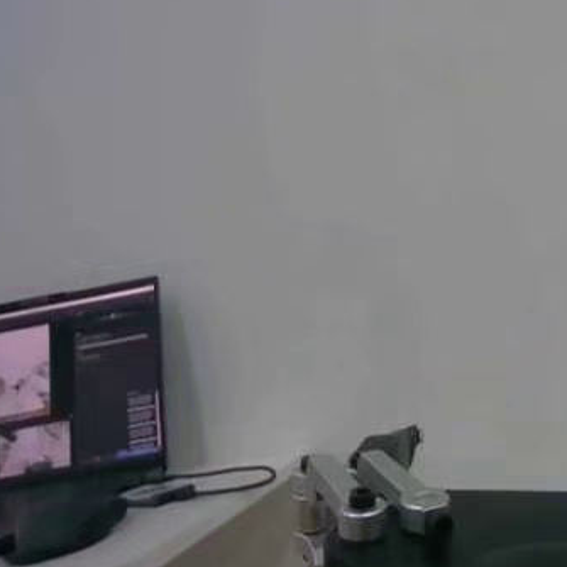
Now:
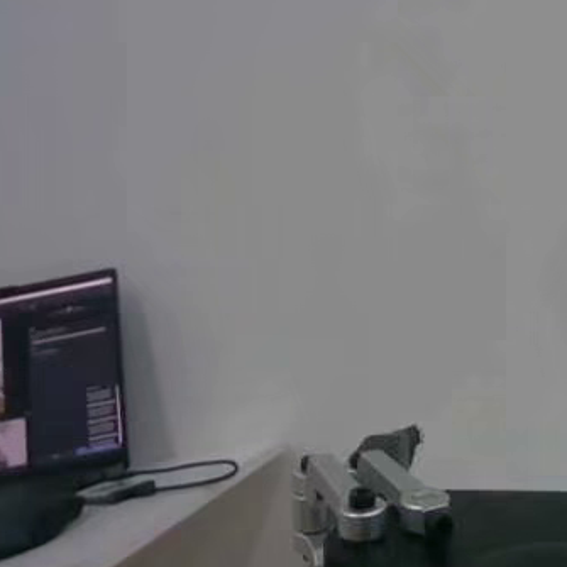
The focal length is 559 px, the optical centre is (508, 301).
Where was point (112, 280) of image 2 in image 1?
[154, 287]
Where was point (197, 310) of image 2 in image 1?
[234, 318]
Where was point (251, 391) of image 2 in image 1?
[285, 398]
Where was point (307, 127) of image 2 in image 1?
[343, 140]
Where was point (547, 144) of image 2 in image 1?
out of view
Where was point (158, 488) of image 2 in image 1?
[198, 492]
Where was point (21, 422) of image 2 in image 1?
[65, 424]
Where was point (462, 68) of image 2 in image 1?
[496, 82]
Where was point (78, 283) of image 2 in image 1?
[122, 290]
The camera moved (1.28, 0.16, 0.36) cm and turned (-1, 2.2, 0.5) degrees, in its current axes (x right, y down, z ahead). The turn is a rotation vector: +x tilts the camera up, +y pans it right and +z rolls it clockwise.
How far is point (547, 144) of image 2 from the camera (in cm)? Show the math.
In image 1: out of view, so can't triangulate
Depth by eye ≈ 69.0 cm
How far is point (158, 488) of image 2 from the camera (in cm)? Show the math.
In image 1: (198, 492)
Lens distortion: small
Without the rotation = (198, 492) rotated by (1, -2.2, -0.5) degrees = (173, 488)
Shift in x = 173 - 158 = 15 px
Pixels from centre = 173 - 508 = -335 px
Depth = (focal length * move right - pixels from centre * move ahead) / shift = (559 * 1.28 - (-335) * 0.36) / 15 = (715.52 - (-120.6)) / 15 = 836.12 / 15 = 55.7 cm
